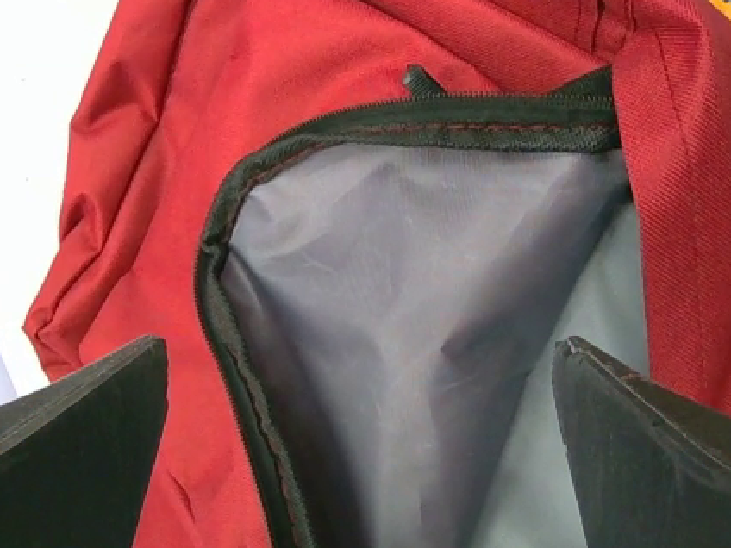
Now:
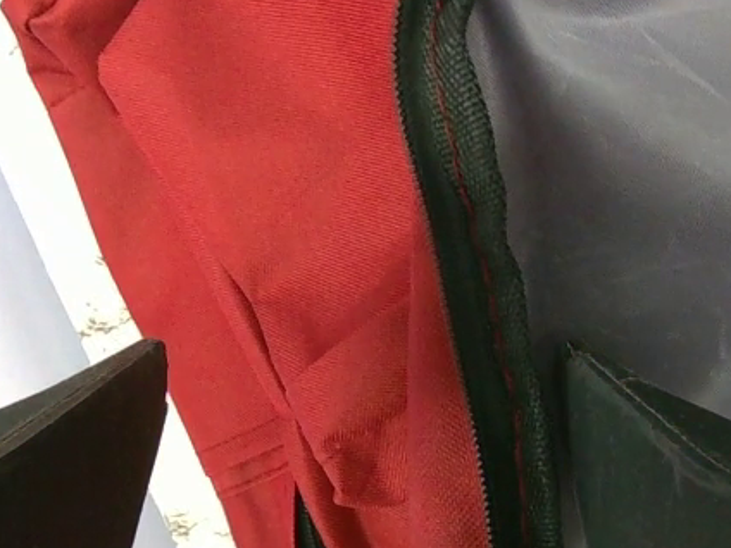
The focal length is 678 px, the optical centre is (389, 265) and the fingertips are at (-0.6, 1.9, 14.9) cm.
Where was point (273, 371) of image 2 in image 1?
[201, 537]
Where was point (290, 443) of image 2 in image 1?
out of view
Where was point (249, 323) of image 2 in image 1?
[184, 504]
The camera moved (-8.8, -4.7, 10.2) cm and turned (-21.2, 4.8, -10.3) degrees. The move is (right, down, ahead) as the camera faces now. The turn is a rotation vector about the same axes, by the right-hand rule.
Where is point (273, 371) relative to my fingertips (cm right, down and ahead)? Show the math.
Match in image 1: (201, 537)
Lens distortion: small
With the camera's turn undone = (201, 537) rotated by (21.2, -4.8, 10.3) degrees = (130, 237)
Shift in x = 130 − 273 = -143 px
Pixels from centre = 130 − 389 = -259 px
Depth = (focal length × move right − pixels from centre × move ahead) / shift = (678 × (-8.8) − (-259) × 10.2) / (-143) = (-5966.4 − (-2641.8)) / (-143) = -3324.6 / (-143) = 23.2 cm
Right of the camera = (x − centre x) × depth / focal length = (273 − 389) × 23.2 / 678 = -4.0 cm
Down from the camera = (y − centre y) × depth / focal length = (371 − 265) × 23.2 / 678 = 3.6 cm
From the fingertips = (right, down, depth) − fingertips = (-4.0, 3.6, 23.2) − (-0.6, 1.9, 14.9) = (-3.4, 1.7, 8.3) cm
Would the fingertips close on that exact spot? no
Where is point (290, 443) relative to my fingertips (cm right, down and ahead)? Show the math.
Match in image 1: out of view, so can't triangulate
Depth by eye ≈ 23.1 cm
Right of the camera = (x − centre x) × depth / focal length = (290 − 389) × 23.1 / 678 = -3.4 cm
Down from the camera = (y − centre y) × depth / focal length = (443 − 265) × 23.1 / 678 = 6.1 cm
From the fingertips = (right, down, depth) − fingertips = (-3.4, 6.1, 23.1) − (-0.6, 1.9, 14.9) = (-2.8, 4.2, 8.2) cm
Would the fingertips close on that exact spot? no
